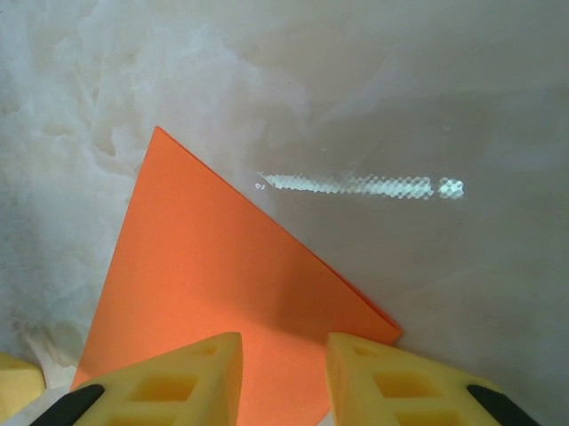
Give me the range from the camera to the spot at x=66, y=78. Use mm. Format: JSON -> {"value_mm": 133}
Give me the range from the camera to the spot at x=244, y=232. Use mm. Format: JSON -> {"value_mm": 101}
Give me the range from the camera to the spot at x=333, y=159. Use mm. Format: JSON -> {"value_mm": 84}
